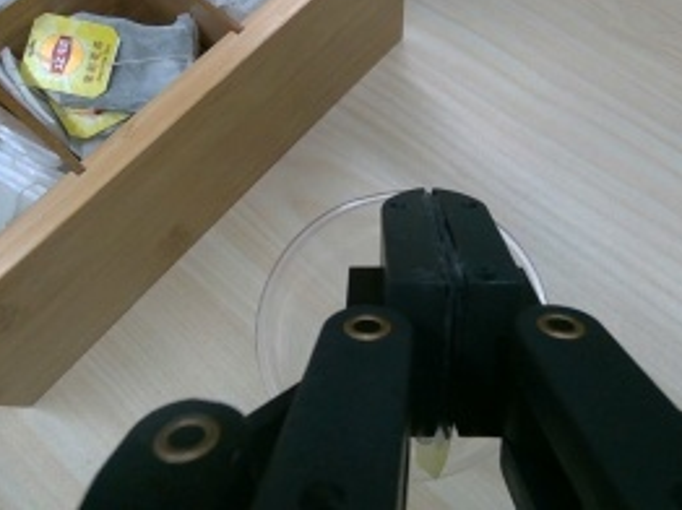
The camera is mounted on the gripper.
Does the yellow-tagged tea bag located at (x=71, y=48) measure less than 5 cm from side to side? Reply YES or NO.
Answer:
YES
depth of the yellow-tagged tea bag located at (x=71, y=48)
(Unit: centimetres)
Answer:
20.7
